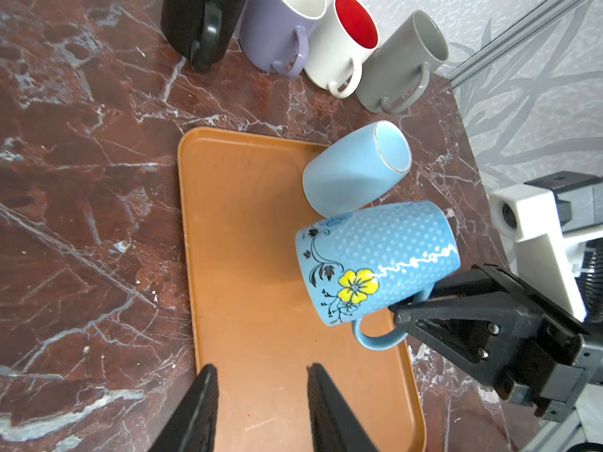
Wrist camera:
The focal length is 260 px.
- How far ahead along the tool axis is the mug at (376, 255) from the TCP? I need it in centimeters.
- 9.5cm
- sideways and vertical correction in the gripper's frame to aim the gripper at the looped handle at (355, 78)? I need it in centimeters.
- right by 13.2cm, then up by 10.3cm
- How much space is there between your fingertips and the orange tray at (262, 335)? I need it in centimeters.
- 17.8cm
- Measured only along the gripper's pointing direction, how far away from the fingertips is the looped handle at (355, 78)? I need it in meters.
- 0.342m
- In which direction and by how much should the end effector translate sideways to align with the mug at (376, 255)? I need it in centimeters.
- right by 8.2cm
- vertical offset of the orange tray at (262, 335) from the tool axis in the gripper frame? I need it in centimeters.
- down by 12.0cm
